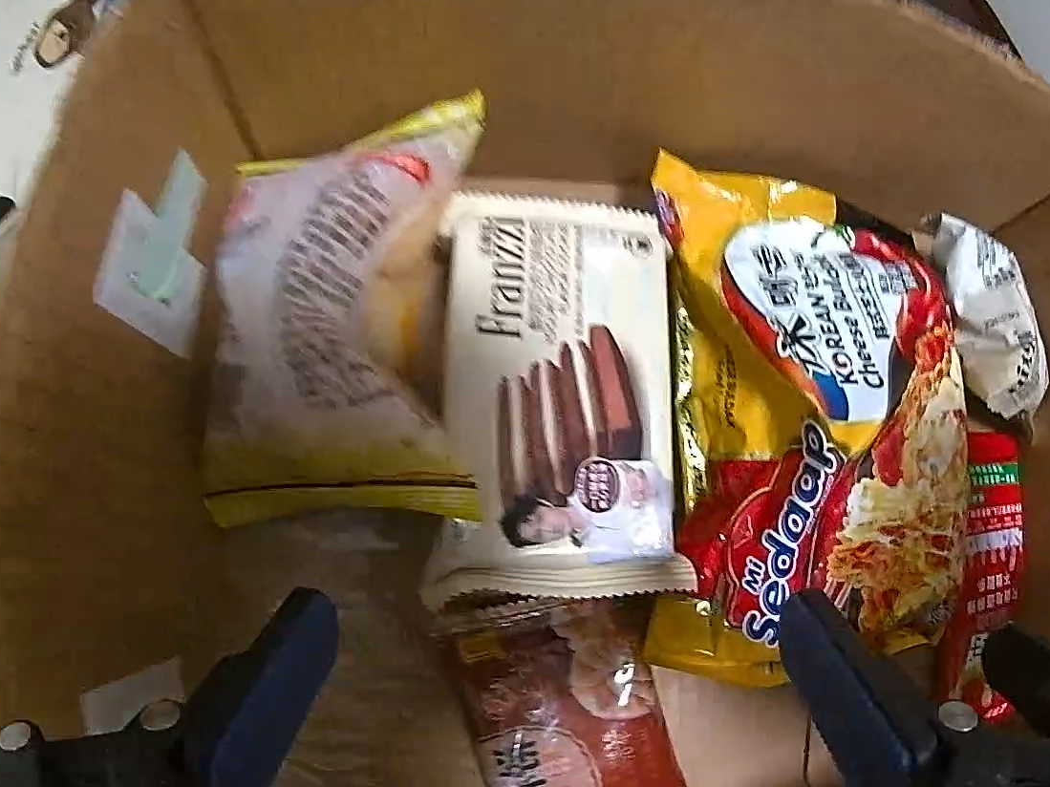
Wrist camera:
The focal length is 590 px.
> What distance separates the cardboard box at [607, 43] from the camera?
around 13.0 cm
> how far away is the cream Franzzi wafer pack at [559, 418] from the camera in this shot
around 14.8 cm
> Edge to edge, how wide is the cream Franzzi wafer pack at [559, 418]?
around 5.9 cm
